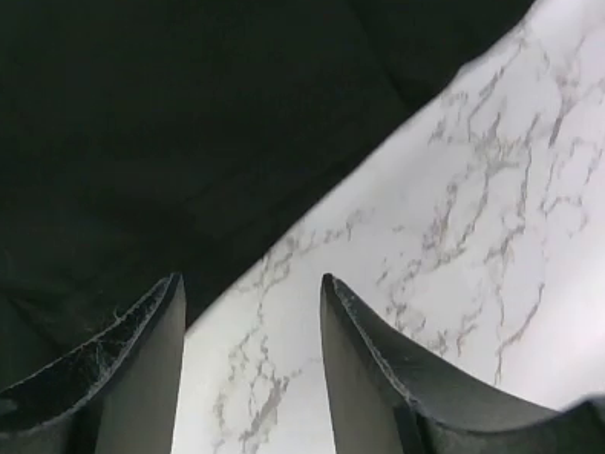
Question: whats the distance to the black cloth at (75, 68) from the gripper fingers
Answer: That's about 8.9 cm.

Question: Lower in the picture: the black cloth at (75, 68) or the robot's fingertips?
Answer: The robot's fingertips are lower in the picture.

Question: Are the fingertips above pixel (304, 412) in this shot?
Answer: Yes.

